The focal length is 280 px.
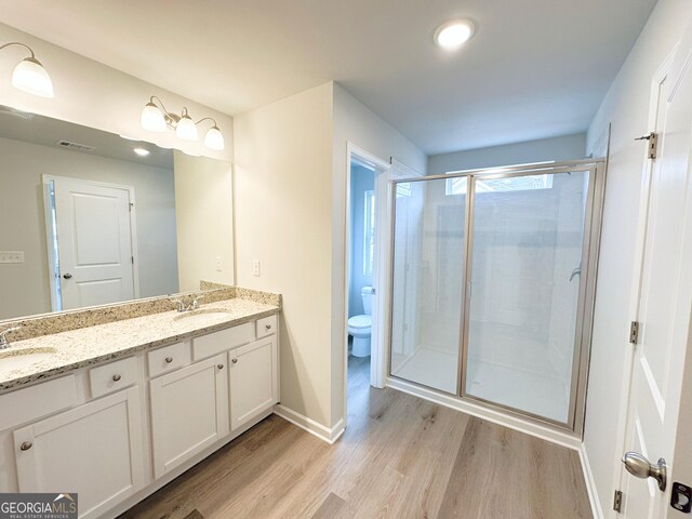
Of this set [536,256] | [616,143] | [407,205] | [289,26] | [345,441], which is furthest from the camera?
[407,205]

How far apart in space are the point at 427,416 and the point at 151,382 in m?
1.98

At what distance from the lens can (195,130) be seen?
1.97 metres

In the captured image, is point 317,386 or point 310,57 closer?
point 310,57

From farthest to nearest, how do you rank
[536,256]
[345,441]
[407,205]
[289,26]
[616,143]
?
1. [407,205]
2. [536,256]
3. [345,441]
4. [616,143]
5. [289,26]

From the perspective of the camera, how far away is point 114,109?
171cm

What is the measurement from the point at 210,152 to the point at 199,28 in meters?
1.01

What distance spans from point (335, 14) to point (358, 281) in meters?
3.06

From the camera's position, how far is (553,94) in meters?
1.93

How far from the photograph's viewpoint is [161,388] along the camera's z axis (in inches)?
59.9

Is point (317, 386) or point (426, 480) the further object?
point (317, 386)

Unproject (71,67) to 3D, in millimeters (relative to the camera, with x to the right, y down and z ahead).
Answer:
(-1489, -1043, 1538)

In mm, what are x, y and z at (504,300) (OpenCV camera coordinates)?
(1423, 364, 2543)

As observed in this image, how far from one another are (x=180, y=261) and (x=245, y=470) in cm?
152

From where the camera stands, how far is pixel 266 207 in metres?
2.20

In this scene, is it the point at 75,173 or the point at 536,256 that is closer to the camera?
the point at 75,173

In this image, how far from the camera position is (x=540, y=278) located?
2385mm

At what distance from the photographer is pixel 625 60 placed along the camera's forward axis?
1.51m

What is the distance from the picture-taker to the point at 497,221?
8.05ft

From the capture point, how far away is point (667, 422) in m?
0.57

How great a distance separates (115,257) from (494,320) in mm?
2995

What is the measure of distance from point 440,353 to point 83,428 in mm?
2645

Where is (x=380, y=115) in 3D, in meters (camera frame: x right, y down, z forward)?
(0.28, -1.17, 2.30)
